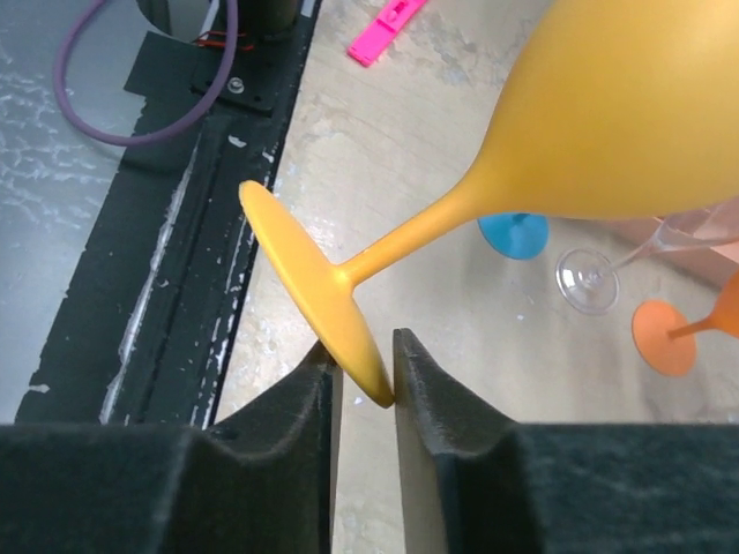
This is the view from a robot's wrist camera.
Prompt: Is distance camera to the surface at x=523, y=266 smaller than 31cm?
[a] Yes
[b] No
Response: b

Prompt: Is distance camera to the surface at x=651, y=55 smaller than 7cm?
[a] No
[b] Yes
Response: a

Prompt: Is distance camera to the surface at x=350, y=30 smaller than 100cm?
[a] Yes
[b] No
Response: a

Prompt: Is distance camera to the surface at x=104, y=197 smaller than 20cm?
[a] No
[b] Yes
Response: a

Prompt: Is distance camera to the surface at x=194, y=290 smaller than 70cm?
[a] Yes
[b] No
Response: a

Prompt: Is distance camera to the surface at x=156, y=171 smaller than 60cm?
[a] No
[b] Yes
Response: b

